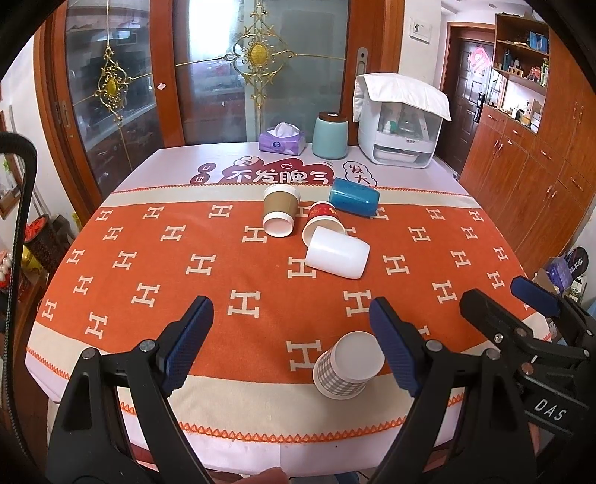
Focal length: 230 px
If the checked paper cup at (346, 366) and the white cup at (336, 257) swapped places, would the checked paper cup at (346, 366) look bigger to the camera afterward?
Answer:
No
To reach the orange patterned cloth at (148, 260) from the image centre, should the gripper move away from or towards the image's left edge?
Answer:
Towards
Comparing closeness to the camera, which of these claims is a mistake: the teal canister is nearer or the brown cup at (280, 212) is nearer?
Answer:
The teal canister is nearer
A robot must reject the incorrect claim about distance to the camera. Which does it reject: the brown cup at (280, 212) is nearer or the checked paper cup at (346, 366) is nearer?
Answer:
The brown cup is nearer
